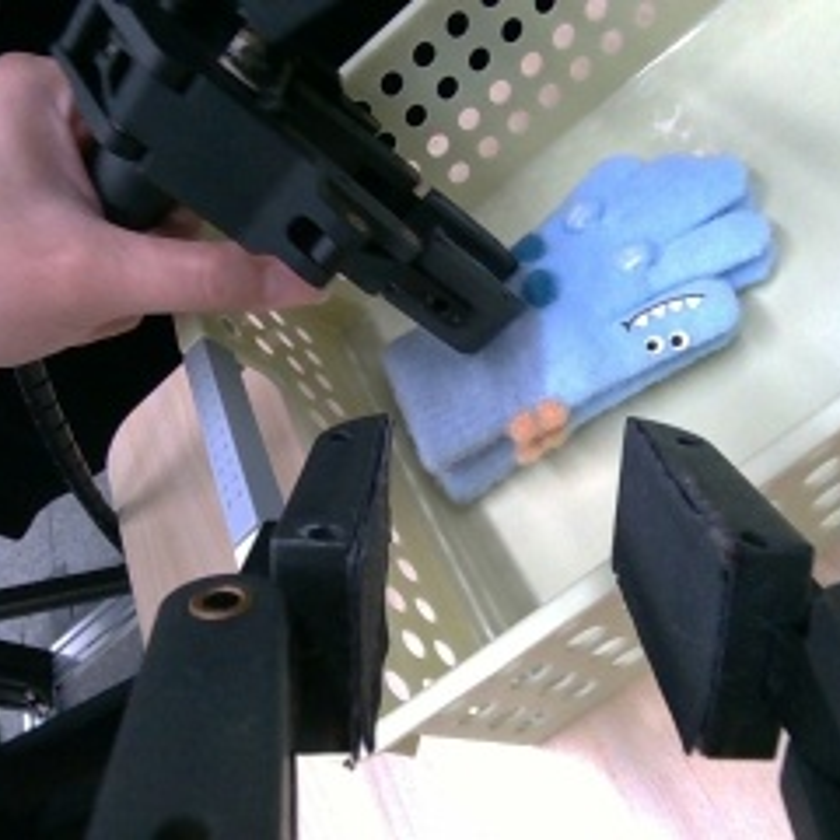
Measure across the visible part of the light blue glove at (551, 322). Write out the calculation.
Physical size ≈ 12.9 cm
Edges: (404, 413), (747, 202)
Size in pixels = √((747 - 404)² + (413 - 202)²) = 403 px
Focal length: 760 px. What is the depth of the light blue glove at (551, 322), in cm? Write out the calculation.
Depth = focal length · physical size / size in pixels = 760 · 12.9 / 403 = 24.3 cm
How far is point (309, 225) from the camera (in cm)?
18.4
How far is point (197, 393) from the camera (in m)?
0.230
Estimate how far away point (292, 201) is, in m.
0.177
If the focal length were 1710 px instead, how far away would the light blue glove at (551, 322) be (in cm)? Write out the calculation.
Depth = focal length · physical size / size in pixels = 1710 · 12.9 / 403 = 54.7 cm
